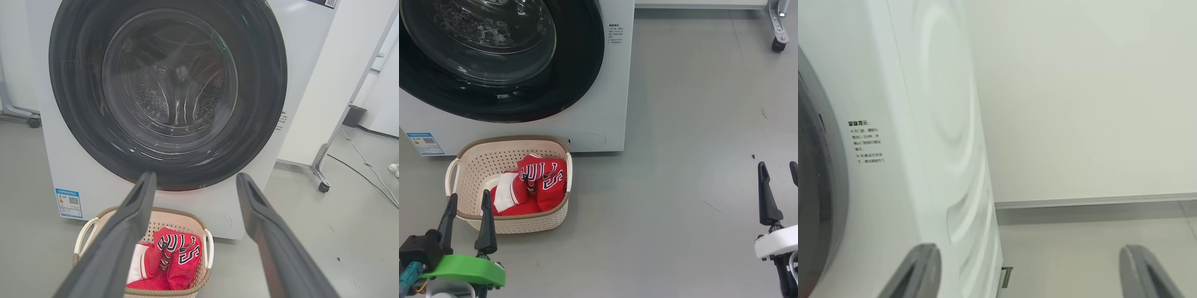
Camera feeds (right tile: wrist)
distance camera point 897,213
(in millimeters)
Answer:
~461 millimeters.
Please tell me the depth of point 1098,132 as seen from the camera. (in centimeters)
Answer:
~93.3 centimeters.
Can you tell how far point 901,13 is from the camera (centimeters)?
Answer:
~47.9 centimeters.
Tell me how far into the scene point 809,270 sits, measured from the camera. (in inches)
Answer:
~17.4 inches.
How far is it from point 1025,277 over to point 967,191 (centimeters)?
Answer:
~30.0 centimeters.
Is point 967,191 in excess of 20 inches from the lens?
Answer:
Yes.
